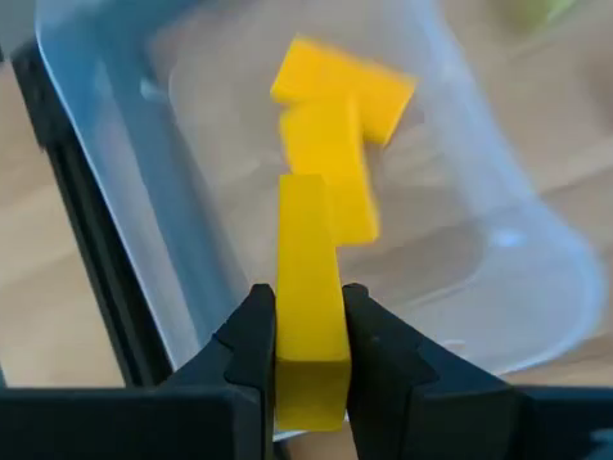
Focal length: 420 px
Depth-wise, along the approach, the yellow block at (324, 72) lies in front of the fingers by 4.2 inches.
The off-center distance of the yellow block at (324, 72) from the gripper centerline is 0.7 inches to the right.
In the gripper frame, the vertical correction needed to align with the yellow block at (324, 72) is 2.4 inches up.
